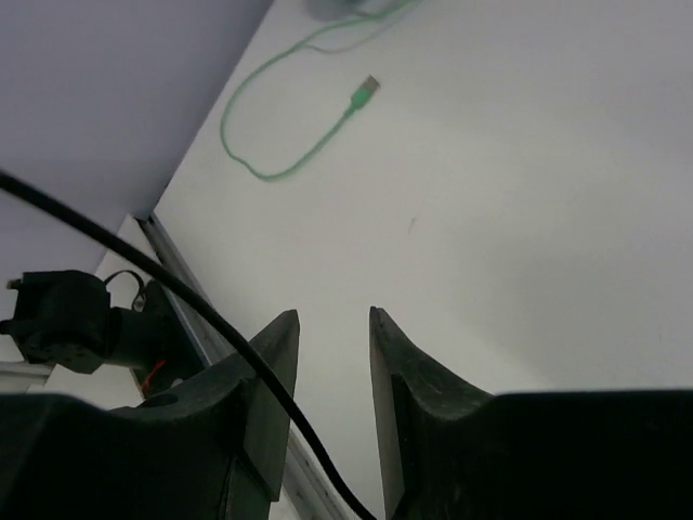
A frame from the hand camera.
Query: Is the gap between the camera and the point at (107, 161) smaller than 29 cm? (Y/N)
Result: N
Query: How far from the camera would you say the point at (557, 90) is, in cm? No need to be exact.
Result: 28
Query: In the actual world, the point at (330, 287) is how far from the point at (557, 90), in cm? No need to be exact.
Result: 22
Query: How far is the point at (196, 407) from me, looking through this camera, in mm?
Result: 67
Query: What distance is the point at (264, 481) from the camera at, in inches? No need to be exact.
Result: 4
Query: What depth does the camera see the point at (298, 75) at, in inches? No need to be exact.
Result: 19
